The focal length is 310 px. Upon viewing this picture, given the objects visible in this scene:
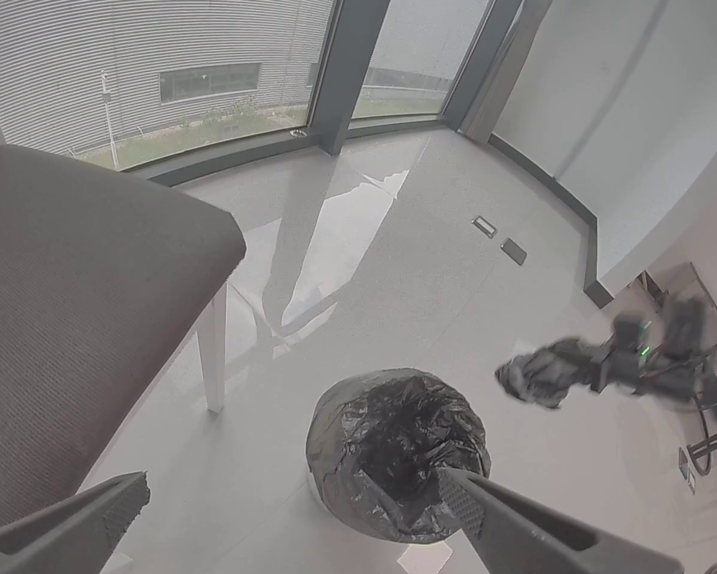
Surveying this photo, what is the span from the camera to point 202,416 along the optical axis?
498 mm

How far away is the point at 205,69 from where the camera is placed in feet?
2.542

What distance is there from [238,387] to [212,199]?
62.2 cm

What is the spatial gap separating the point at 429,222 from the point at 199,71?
953 millimetres

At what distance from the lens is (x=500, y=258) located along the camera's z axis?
50.58 inches

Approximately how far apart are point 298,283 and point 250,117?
0.711 metres

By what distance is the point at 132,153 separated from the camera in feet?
2.441

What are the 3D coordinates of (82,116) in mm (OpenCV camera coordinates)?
(-668, -476, 551)

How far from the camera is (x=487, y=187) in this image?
69.63 inches

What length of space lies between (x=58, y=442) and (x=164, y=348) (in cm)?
7.9

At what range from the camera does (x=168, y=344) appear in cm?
15.8

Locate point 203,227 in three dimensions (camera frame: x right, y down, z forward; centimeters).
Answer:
(-11.2, -4.7, 21.0)

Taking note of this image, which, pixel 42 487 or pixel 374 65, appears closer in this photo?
pixel 42 487

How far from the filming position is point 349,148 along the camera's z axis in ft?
4.733

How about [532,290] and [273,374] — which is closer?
[273,374]

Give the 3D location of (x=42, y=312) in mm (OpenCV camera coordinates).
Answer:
(-180, 10, 120)

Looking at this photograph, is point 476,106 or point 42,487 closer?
point 42,487

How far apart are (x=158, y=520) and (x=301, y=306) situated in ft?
1.805

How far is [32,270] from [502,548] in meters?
0.267

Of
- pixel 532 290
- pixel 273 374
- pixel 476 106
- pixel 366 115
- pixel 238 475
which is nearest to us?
pixel 238 475

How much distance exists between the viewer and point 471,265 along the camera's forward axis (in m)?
1.159

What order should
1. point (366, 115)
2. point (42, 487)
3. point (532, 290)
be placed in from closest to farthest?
1. point (42, 487)
2. point (532, 290)
3. point (366, 115)

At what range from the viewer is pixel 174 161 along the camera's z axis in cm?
84.6
